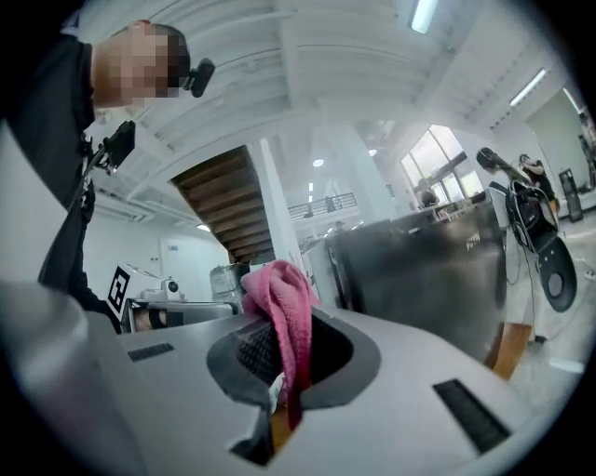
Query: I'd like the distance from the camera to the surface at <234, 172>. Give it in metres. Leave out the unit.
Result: 1.88
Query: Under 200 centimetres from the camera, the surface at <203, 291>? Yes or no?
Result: no
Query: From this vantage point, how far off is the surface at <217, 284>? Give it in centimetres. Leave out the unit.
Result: 201
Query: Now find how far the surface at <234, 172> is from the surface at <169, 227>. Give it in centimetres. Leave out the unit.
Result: 240
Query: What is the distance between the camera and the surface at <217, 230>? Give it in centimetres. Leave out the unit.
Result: 251
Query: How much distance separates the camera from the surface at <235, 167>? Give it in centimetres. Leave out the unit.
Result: 187
